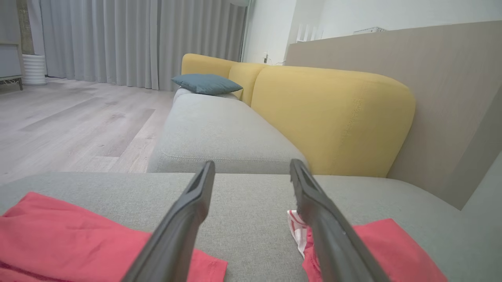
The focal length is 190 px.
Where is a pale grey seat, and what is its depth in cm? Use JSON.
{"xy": [215, 130], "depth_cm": 73.6}
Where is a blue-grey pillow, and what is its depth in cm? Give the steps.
Position in the image: (210, 84)
Edges: (176, 83), (239, 85)
Span in the image = sqrt((239 - 176)^2 + (85 - 83)^2) = 63 px
True span: about 56.9 cm
Distance = focal length * true span / span in the image = 190 * 56.9 / 63 = 171.6 cm
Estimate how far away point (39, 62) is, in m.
2.21
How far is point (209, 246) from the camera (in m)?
0.25
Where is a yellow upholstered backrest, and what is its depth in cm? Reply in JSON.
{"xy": [340, 112], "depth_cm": 65.2}
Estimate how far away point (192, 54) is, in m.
2.67
